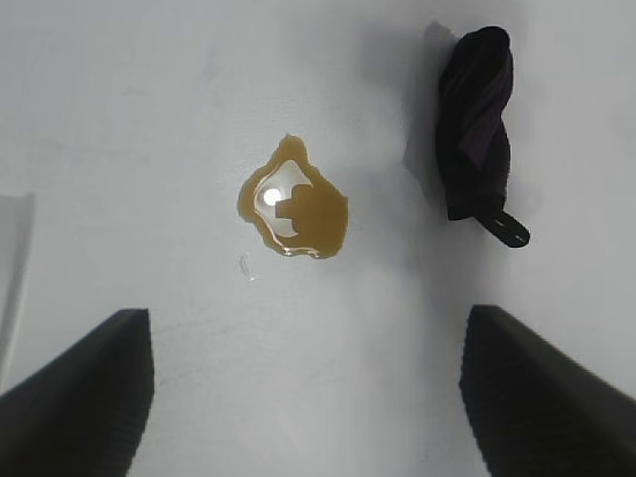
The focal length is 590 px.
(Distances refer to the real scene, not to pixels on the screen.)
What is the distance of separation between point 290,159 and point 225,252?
0.061m

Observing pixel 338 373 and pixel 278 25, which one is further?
pixel 338 373

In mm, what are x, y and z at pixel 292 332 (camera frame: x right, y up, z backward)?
(-15, -53, -339)

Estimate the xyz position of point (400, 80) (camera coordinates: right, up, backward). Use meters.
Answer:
(0.049, 0.094, -0.350)

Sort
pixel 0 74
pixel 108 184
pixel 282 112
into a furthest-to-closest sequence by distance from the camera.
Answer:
pixel 282 112 > pixel 108 184 > pixel 0 74

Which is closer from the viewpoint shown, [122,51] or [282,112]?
[122,51]

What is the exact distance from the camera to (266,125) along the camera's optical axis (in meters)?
0.307

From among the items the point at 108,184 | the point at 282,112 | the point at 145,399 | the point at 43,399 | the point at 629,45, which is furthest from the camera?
the point at 629,45

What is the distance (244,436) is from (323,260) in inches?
4.18

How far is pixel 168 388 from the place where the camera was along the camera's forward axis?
0.309 metres

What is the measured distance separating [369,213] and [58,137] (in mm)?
176

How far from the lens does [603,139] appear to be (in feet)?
1.582

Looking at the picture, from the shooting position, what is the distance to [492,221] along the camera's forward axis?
1.316 feet

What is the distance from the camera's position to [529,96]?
420mm

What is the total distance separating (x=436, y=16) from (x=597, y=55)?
17.8cm

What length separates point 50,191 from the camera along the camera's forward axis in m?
0.255

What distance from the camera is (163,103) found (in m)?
0.274

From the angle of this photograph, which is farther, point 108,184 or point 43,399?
point 108,184

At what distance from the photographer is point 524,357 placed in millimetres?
98

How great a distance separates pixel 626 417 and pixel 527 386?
0.017 metres

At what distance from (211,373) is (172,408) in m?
0.026

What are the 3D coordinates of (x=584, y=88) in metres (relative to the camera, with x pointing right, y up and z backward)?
(0.206, 0.116, -0.457)

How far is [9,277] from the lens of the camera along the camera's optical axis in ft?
0.850
